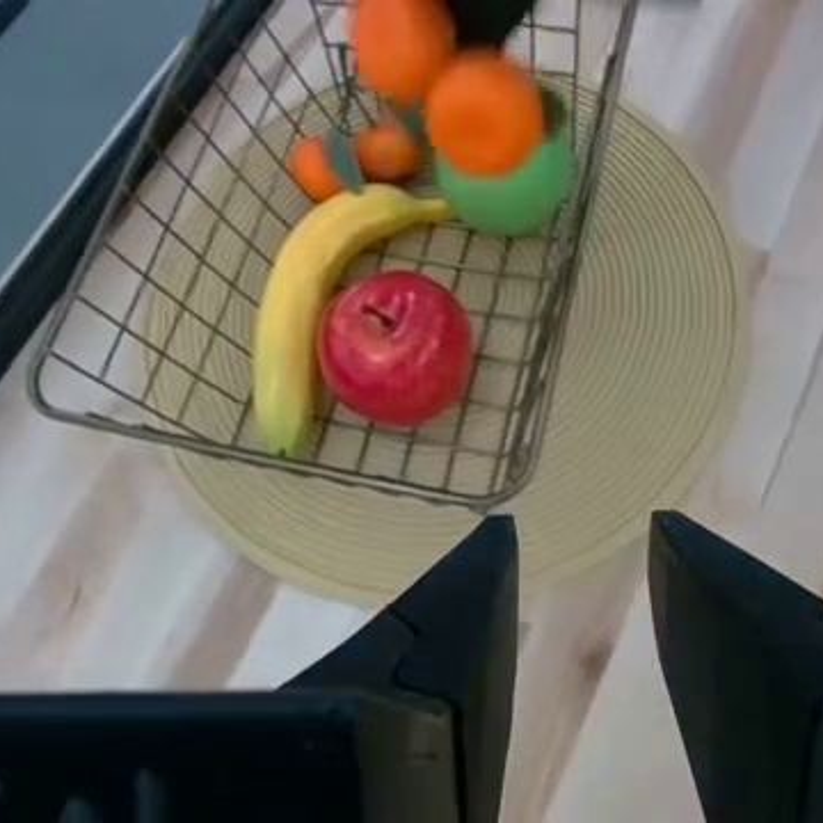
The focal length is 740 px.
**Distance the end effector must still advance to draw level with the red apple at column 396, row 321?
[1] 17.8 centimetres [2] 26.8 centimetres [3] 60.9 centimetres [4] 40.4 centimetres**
[2] 26.8 centimetres

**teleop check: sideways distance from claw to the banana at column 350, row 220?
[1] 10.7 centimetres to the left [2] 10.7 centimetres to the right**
[1] 10.7 centimetres to the left

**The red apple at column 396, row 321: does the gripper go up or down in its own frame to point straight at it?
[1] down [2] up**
[1] down

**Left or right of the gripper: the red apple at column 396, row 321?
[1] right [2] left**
[2] left

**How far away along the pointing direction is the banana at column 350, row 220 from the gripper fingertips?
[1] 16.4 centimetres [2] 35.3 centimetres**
[2] 35.3 centimetres

